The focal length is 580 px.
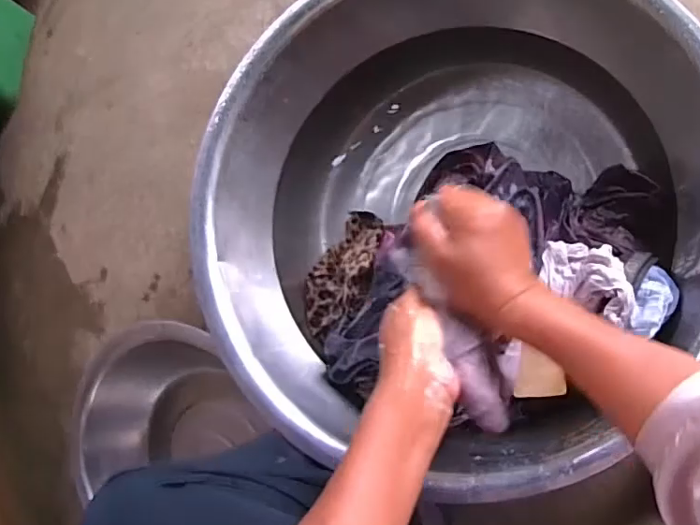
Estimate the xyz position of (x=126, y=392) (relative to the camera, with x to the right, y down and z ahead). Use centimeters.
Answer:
(-35.3, 20.3, 83.6)

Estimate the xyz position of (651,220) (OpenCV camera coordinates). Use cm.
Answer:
(37.6, -4.9, 65.2)

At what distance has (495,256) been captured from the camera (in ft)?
1.399

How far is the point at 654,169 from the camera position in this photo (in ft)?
2.119

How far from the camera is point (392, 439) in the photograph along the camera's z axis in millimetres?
387

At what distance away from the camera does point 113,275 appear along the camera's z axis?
0.960 metres

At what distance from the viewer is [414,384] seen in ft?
1.341

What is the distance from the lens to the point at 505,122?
750mm

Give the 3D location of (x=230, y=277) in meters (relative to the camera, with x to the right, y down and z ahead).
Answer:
(-0.149, 0.020, 0.705)

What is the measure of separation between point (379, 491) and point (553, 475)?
0.236 metres

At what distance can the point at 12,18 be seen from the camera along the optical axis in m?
1.211

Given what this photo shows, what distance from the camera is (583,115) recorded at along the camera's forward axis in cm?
70.7

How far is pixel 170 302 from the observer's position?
3.016 feet
